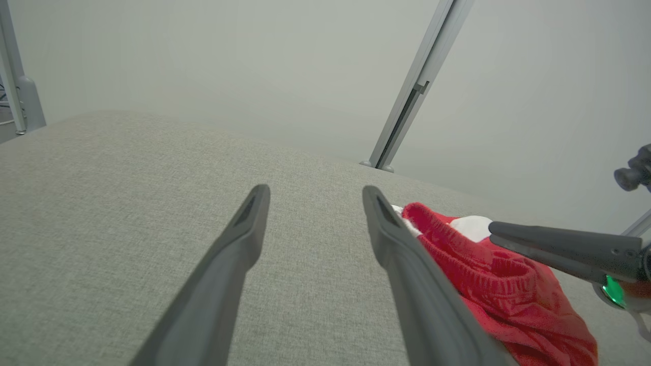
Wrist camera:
Question: Is the camera more than 20 in away from the surface at 115,240? (Y/N)
Answer: N

Question: distance from the surface at 115,240 to the surface at 453,158? Give it in inches.
Answer: 31.7 in

Question: Distance of the surface at 564,67 from the lens? Give it in inches.
Answer: 24.6 in

Question: Tell me the distance between the surface at 394,161 and the surface at 564,67. Give it in inches.
Answer: 19.6 in

Question: Next: the surface at 394,161 or the surface at 159,303, which is closer to the camera?
Answer: The surface at 159,303

Question: The surface at 453,158 closer than 50 in to the lens? (Y/N)
Answer: Y

Question: Determine the distance from the surface at 493,156 to the surface at 110,106. Give it in inches.
Answer: 43.9 in

